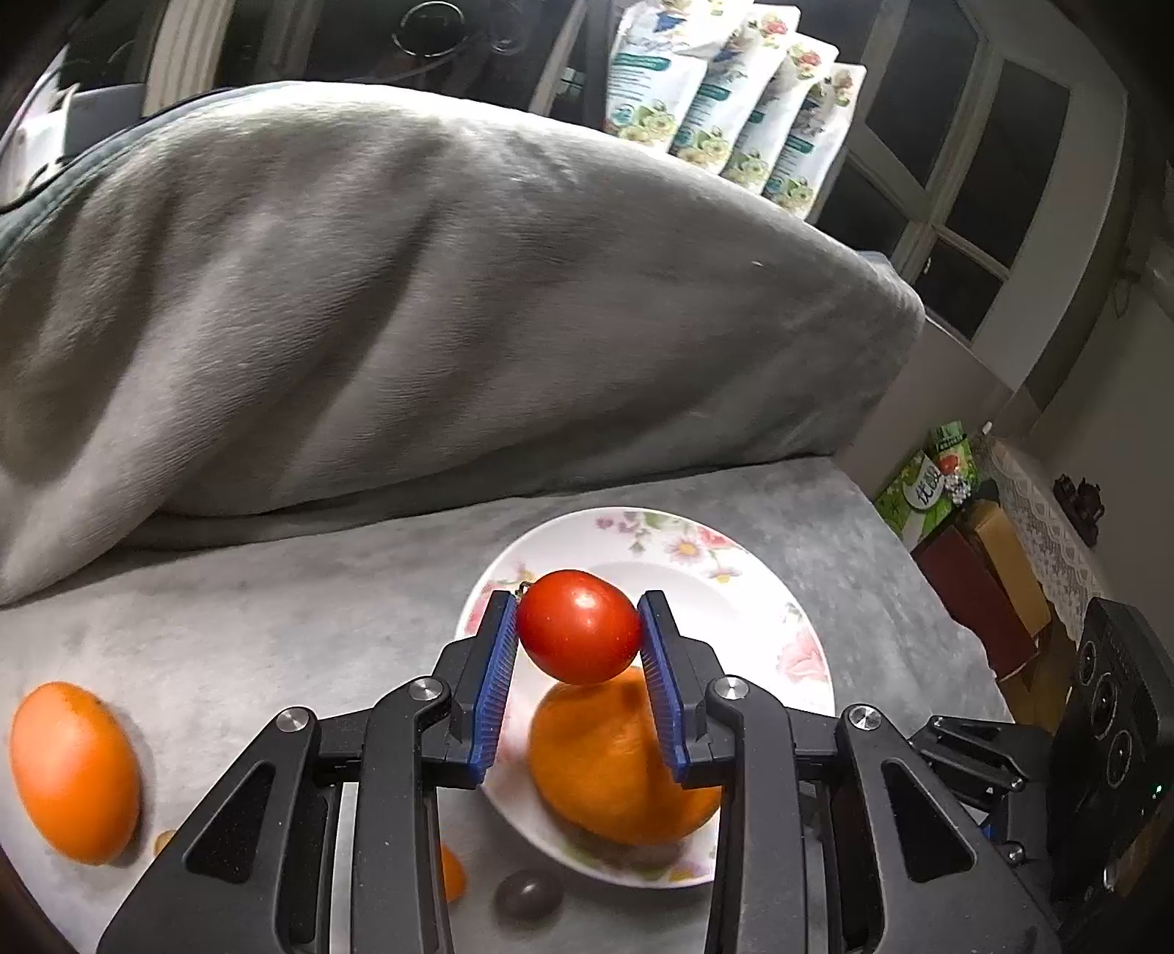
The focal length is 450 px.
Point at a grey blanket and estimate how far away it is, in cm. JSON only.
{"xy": [332, 306], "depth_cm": 12.8}
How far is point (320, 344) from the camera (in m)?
0.137
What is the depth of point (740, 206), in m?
0.179
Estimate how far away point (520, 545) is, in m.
0.197
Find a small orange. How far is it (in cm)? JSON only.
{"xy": [596, 766], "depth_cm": 10.9}
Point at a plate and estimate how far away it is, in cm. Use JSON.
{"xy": [723, 594], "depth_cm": 22.6}
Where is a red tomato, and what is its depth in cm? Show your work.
Pixel: (577, 624)
Edges: (521, 600), (633, 656)
Apparent size = √((633 − 521)² + (656 − 600)²) = 125 px
True size ≈ 3.3 cm
Depth = focal length × true size ÷ apparent size = 450 × 3.3 ÷ 125 = 11.9 cm
